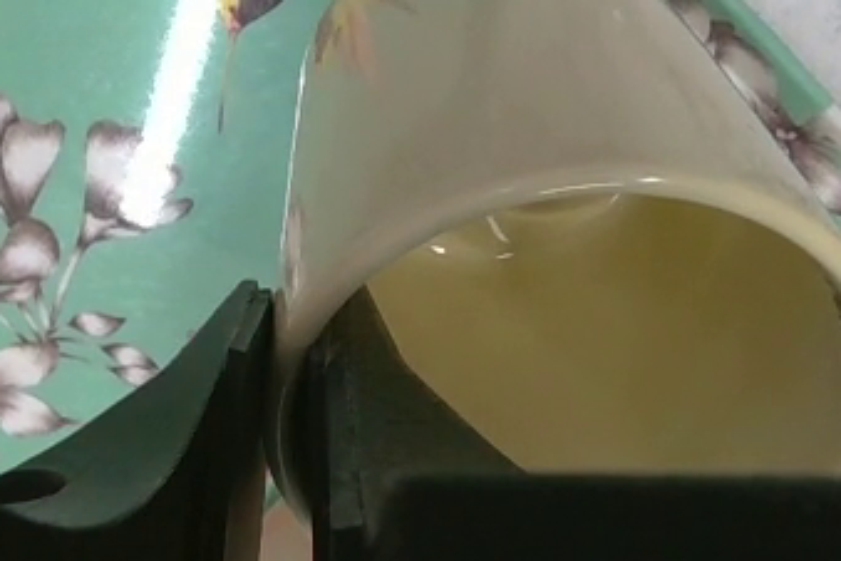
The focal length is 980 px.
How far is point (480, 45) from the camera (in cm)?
14.2
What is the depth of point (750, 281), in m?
0.156
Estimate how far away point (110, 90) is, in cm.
24.2
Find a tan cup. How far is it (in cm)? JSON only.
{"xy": [596, 256], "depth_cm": 19.7}
